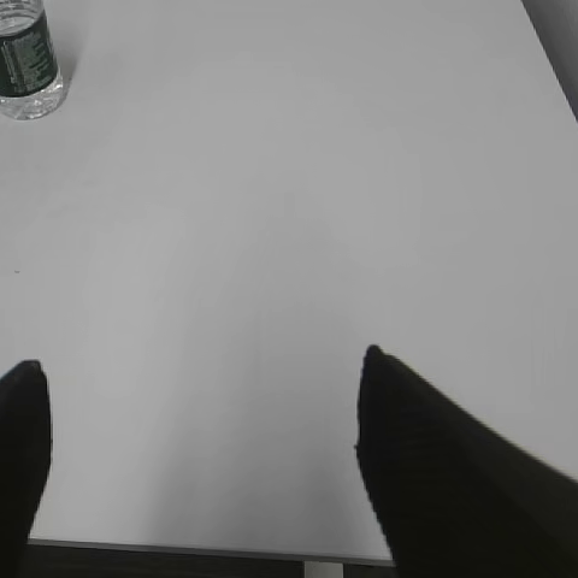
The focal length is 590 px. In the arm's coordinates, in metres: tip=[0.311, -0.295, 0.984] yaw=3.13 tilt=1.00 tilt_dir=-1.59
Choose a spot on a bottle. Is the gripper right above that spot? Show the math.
Bottle: pixel (7, 30)
Where the gripper would land: (194, 542)
Offset right in the picture ≈ -0.126 m
Offset up in the picture ≈ 0.315 m
Picture right, in the arm's axes = (cos(yaw), sin(yaw)) = (cos(3.13), sin(3.13)) = (-1.000, 0.012)
Picture up, in the arm's axes = (-sin(yaw), cos(yaw)) = (-0.012, -1.000)
Move = offset right * picture right + offset up * picture up = -0.126 * (-1.000, 0.012) + 0.315 * (-0.012, -1.000) = (0.122, -0.317) m
Target = tip + move = (0.311, -0.295) + (0.122, -0.317) = (0.433, -0.612) m
Distance to move = sqrt(0.122^2 + (-0.317)^2) = 0.340 m
Lined up (within 0.02 m)? 0.340 >= 0.02, so no
